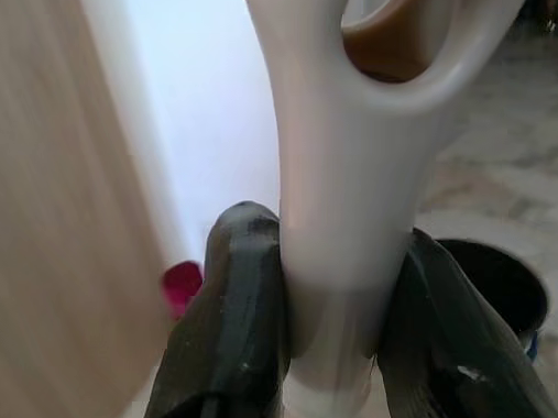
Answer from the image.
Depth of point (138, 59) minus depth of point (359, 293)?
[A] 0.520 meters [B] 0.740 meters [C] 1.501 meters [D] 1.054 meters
B
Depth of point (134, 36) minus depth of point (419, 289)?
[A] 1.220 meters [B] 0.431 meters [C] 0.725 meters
C
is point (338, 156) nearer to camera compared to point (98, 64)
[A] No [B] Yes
B
